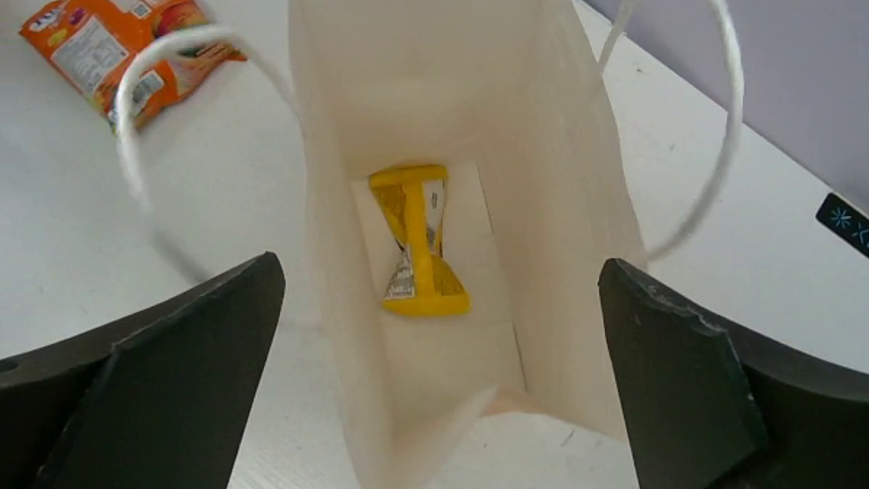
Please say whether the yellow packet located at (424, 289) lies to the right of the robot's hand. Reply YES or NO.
NO

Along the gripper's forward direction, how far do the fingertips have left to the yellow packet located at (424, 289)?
approximately 5.6 in

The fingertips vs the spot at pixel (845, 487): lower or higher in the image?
higher

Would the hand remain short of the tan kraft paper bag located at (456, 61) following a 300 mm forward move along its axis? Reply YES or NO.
NO

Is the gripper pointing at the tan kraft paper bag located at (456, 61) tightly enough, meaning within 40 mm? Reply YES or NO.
NO

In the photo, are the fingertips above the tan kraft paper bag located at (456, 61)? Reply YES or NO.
NO

